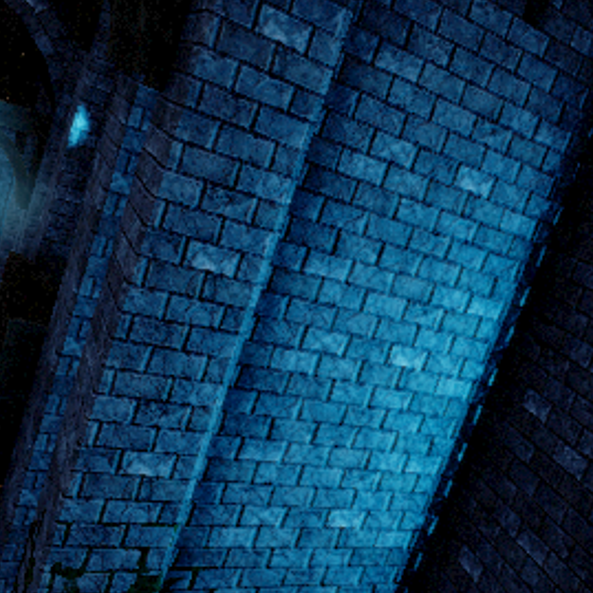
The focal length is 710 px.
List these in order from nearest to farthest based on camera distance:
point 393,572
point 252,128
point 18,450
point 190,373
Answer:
point 252,128
point 190,373
point 393,572
point 18,450

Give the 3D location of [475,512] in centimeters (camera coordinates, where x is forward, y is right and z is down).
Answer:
(607, 160, 193)

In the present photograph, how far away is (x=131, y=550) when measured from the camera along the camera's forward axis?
5.26 metres

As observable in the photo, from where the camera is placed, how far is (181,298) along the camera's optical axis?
4765 millimetres

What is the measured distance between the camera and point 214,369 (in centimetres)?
500

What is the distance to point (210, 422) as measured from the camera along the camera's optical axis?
5.13m

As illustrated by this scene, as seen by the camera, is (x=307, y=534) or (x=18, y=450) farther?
(x=18, y=450)

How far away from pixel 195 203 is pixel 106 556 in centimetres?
252

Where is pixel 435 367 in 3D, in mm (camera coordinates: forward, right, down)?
(5950, 1215, 606)

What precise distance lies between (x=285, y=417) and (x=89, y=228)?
94.5 inches

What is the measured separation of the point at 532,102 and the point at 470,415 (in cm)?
279

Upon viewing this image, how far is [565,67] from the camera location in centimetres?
539

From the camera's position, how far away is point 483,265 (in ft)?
18.9

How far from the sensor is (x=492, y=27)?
16.7ft

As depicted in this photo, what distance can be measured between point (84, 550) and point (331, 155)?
10.4ft

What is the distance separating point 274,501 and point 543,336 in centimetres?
261

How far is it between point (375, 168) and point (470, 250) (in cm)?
112

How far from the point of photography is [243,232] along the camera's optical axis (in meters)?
4.74

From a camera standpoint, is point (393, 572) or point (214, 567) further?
point (393, 572)

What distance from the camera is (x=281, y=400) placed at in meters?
5.58

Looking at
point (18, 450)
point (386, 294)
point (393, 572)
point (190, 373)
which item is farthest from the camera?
point (18, 450)

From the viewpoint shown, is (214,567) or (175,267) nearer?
(175,267)

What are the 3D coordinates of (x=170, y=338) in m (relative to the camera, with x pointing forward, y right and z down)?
(4.83, -0.76, 0.27)
